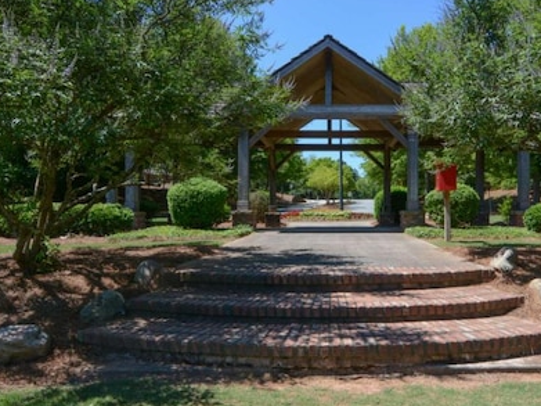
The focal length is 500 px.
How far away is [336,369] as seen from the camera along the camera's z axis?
4484 mm

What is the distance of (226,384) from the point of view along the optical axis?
424cm

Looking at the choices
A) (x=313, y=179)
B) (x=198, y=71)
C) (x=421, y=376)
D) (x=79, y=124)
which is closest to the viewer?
(x=421, y=376)

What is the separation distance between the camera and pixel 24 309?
6.14m

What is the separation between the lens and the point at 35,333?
5116 millimetres

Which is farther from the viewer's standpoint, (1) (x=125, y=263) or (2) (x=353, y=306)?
(1) (x=125, y=263)

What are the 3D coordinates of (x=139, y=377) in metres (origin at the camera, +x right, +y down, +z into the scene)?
(-1.12, 1.51, 4.46)

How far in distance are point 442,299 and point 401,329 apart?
3.05 ft

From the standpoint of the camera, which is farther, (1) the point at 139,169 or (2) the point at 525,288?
(1) the point at 139,169

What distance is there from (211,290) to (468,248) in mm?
5378

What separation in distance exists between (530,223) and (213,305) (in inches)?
437

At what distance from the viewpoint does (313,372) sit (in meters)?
4.48

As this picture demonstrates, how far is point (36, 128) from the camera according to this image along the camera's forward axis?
5096mm

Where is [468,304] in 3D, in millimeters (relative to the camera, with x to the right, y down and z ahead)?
(2277, 1165, 5487)

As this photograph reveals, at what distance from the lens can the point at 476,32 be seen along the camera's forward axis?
8.92 metres

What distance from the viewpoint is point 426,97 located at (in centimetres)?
894

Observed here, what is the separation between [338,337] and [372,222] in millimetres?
17195

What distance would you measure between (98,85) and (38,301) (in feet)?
8.77

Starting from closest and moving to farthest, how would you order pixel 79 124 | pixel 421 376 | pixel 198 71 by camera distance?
1. pixel 421 376
2. pixel 79 124
3. pixel 198 71

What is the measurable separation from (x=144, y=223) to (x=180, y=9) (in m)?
11.1

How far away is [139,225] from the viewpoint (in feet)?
54.6

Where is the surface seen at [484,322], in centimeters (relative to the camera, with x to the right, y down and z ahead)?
(239, 133, 528)

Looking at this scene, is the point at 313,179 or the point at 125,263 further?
the point at 313,179
